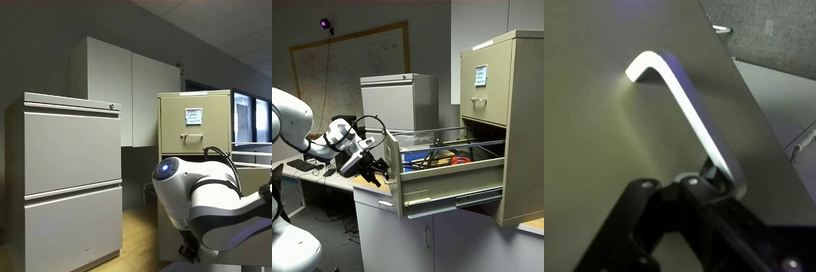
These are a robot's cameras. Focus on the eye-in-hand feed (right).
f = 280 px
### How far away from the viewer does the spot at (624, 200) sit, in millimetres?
The spot at (624, 200) sits about 109mm away.

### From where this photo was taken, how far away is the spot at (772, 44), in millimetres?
Depth: 1319mm.

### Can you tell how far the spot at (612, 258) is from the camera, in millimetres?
82mm.

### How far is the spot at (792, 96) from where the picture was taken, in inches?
Approximately 35.6in.

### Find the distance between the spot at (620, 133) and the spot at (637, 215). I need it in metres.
Around 0.073m, point to point.

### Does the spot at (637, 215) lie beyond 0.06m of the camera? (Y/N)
Y

